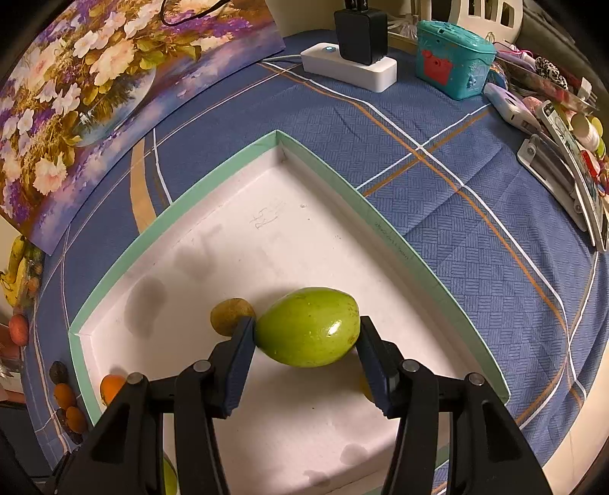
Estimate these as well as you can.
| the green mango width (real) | 1.9 in. |
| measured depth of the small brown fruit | 5.0 in. |
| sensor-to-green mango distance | 3.8 in. |
